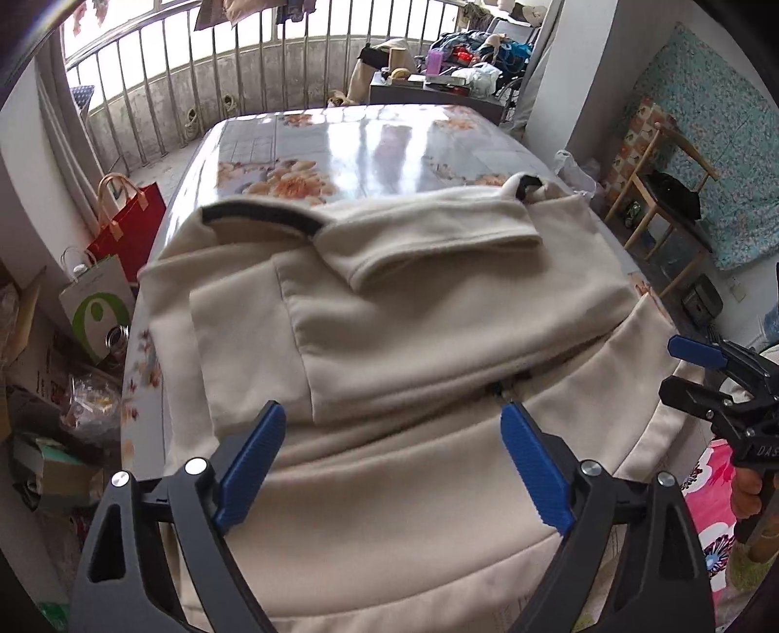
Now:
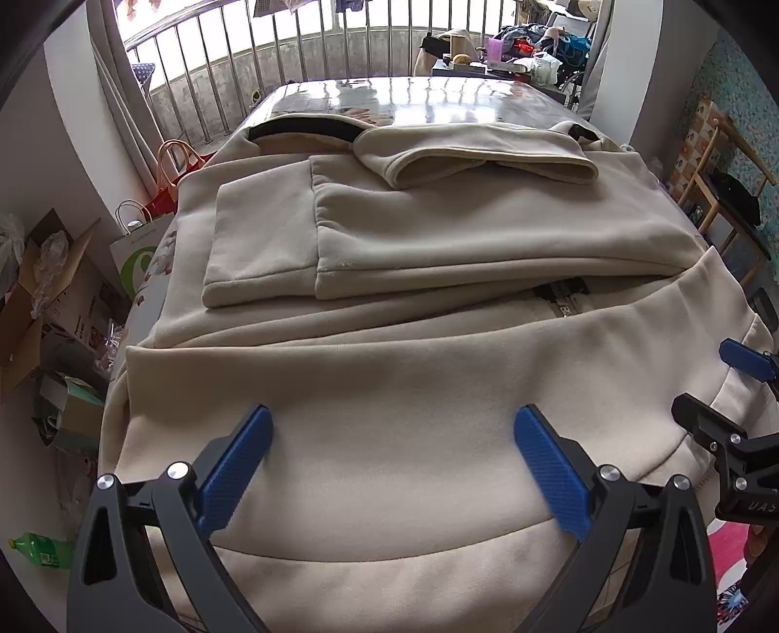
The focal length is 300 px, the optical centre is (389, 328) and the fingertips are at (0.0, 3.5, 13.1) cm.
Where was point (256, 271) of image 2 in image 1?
[257, 405]
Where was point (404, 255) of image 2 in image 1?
[382, 383]
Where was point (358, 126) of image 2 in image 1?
[316, 220]
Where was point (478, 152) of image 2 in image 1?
[434, 247]
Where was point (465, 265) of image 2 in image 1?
[433, 384]
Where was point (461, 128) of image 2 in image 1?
[415, 212]
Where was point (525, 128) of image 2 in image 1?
[474, 196]
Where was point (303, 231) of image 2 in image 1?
[289, 359]
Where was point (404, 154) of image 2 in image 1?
[368, 260]
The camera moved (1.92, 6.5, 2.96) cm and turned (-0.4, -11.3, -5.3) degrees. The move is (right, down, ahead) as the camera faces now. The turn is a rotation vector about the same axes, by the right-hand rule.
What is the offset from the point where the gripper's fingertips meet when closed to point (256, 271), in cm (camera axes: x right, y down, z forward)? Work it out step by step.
Match in image 1: (257, 405)
Lens distortion: too large to triangulate
Depth ~ 13.6 cm
Right of the camera ~ -6.5 cm
Down from the camera ~ -2.8 cm
Offset = (right, down, depth) - fingertips = (-6.5, -2.8, 13.6) - (0.0, 3.5, 13.1) = (-6.5, -6.3, 0.5) cm
Between the fingers? no
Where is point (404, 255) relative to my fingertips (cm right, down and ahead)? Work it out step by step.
Match in image 1: (382, 383)
Lens distortion: small
Without the rotation = (382, 383) rotated by (0.4, 11.3, 5.3) degrees = (437, 383)
Shift in y = 383 - 255 = 128 px
Pixels from centre = 383 - 328 = 55 px
Depth = (focal length * move down - pixels from centre * move ahead) / shift = (300 * 6.5 - 55 * 2.96) / 128 = (1950 - 162.8) / 128 = 1787.2 / 128 = 14.0 cm
Right of the camera = (x - centre x) * depth / focal length = (404 - 389) * 14.0 / 300 = 0.7 cm
Down from the camera = (y - centre y) * depth / focal length = (255 - 328) * 14.0 / 300 = -3.4 cm
Offset = (right, down, depth) - fingertips = (0.7, -3.4, 14.0) - (0.0, 3.5, 13.1) = (0.7, -6.9, 0.9) cm
Between the fingers? no
